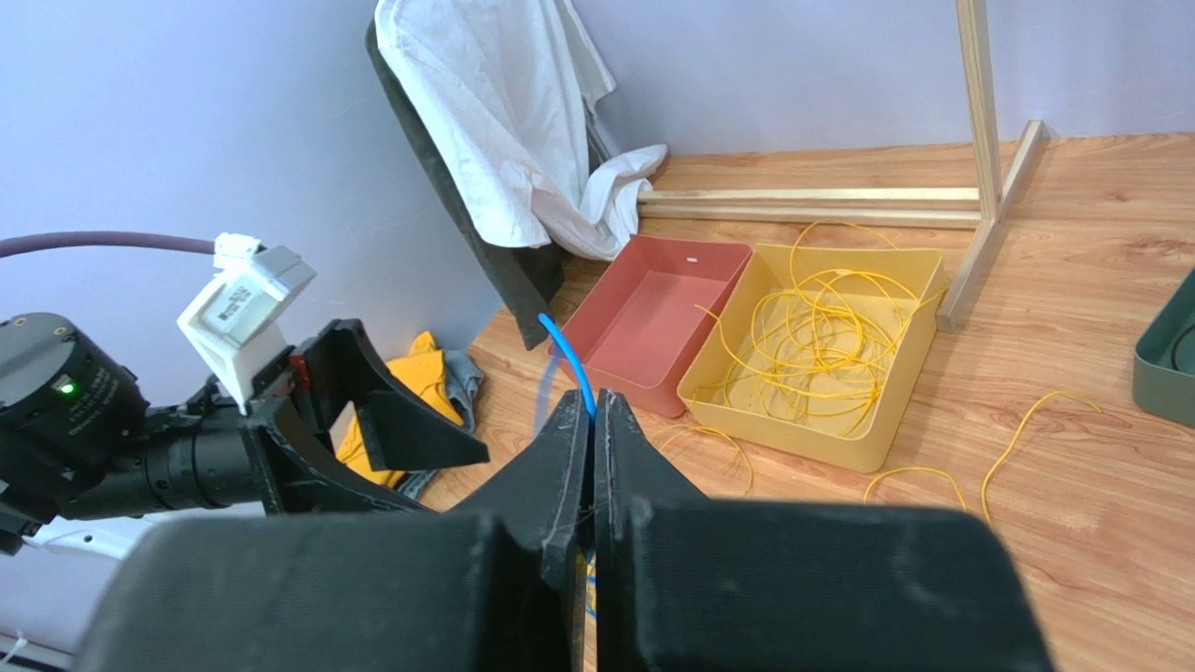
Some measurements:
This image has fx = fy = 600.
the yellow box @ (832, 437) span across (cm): 19.6
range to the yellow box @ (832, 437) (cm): 46.8
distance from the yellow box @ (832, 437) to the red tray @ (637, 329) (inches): 12.8
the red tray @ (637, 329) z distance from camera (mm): 753
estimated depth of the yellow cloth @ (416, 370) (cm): 82.1
